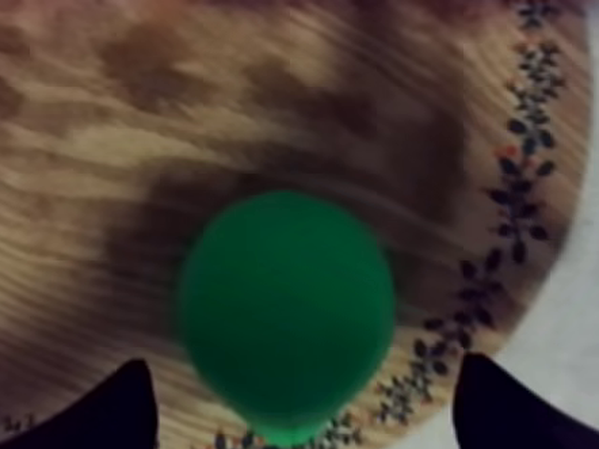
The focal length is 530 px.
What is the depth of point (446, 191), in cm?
16.7
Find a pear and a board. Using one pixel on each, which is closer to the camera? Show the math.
Pear: pixel (283, 311), depth ≈ 12.6 cm
Board: pixel (33, 163), depth ≈ 15.3 cm
Depths: 12.6 < 15.3
Answer: pear
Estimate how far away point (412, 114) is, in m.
0.159
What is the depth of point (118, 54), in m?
0.146
